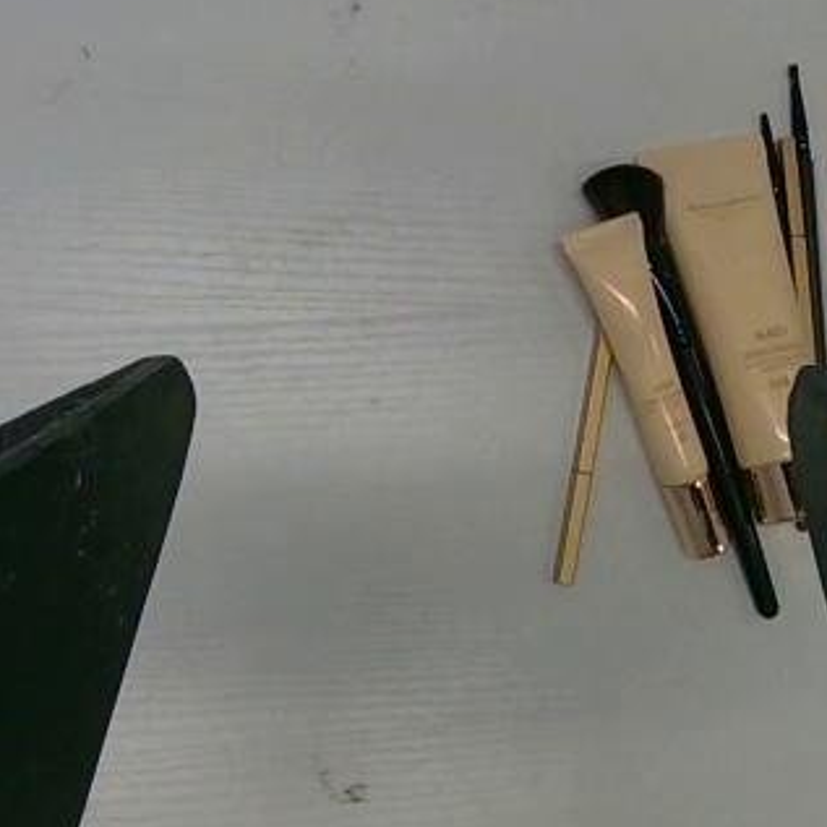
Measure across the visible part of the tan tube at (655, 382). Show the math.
Physical span ≈ 12.6 cm
Edges: (598, 224), (717, 551)
Span in pixels = √((717 − 598)² + (551 − 224)²) = 348 px
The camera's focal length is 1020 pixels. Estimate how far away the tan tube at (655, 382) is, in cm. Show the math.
Distance from the camera = focal length × physical span ÷ span in pixels = 1020 × 12.6 ÷ 348 = 36.9 cm
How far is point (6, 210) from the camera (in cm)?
34.4
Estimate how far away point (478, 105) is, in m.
0.385
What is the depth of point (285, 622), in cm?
34.3
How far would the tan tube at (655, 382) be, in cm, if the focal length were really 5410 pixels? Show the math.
Distance from the camera = focal length × physical span ÷ span in pixels = 5410 × 12.6 ÷ 348 = 195.9 cm
